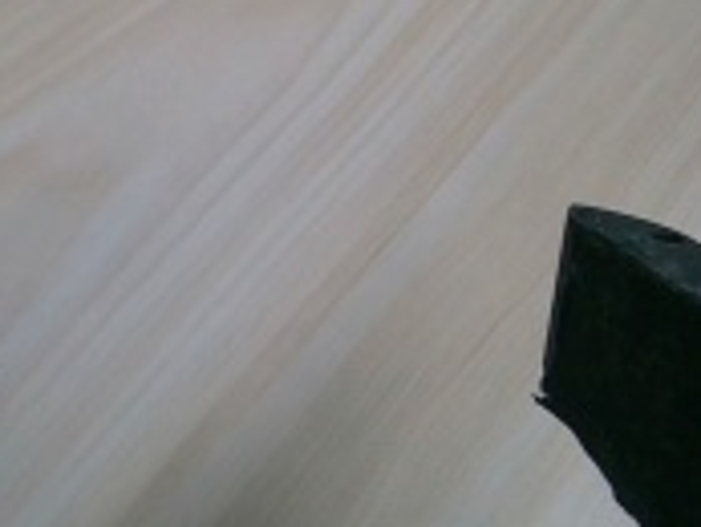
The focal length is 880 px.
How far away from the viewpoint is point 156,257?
166 mm

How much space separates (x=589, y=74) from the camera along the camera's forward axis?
0.702ft

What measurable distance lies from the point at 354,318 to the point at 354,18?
7.8 centimetres

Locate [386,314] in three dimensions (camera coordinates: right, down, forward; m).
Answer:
(0.006, 0.009, 0.172)

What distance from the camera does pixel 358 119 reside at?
0.193 meters

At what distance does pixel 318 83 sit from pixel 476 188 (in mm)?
41

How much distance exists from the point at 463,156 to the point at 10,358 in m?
0.103

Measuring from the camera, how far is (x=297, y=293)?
16.9 cm

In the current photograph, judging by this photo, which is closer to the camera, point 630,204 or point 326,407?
point 326,407

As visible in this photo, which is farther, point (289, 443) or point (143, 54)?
point (143, 54)

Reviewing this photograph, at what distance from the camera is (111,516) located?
0.465ft

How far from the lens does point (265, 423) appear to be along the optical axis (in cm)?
15.6

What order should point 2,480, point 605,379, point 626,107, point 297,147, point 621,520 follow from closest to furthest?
1. point 605,379
2. point 2,480
3. point 621,520
4. point 297,147
5. point 626,107

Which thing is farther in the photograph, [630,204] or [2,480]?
[630,204]

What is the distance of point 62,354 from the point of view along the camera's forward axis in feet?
0.499

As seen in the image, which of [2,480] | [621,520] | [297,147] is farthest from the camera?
[297,147]

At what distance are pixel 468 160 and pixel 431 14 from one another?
4.2 cm

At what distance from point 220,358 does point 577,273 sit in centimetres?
7.7

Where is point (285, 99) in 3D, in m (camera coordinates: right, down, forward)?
(-0.014, -0.036, 0.191)

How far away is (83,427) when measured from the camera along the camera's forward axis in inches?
5.80

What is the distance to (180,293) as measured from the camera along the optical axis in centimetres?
16.3

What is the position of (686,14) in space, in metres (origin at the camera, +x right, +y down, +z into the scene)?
(0.081, -0.062, 0.231)

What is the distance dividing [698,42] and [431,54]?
68mm
